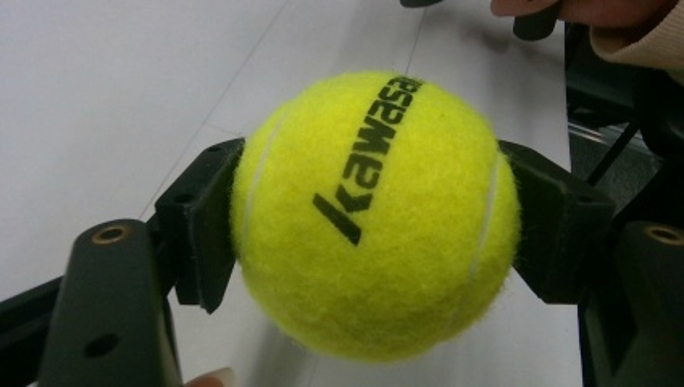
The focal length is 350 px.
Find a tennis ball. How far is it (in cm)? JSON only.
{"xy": [376, 223], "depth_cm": 6.7}
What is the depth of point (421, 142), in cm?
7.0
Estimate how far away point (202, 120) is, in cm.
18.2
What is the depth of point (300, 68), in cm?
21.3
